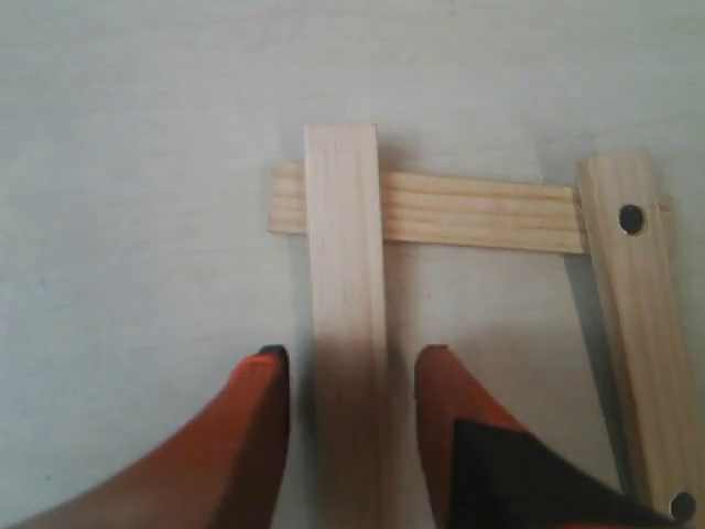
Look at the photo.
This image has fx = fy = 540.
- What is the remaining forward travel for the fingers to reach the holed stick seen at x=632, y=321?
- About 22 millimeters
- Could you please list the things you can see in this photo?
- There are three flat wooden sticks on a pale surface, one with dark round spots, and two orange-and-dark gripper fingers at the bottom edge.
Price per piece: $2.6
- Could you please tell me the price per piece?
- $2.6 per piece
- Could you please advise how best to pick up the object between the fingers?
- Close the fingers gently and evenly on its two long sides, then lift it straight up so that it doesn't drag the piece beneath it.
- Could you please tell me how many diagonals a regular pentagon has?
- Five diagonals
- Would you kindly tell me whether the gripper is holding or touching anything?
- It doesn't appear to be holding anything, as there is a visible gap between each finger and the piece of wood between them.
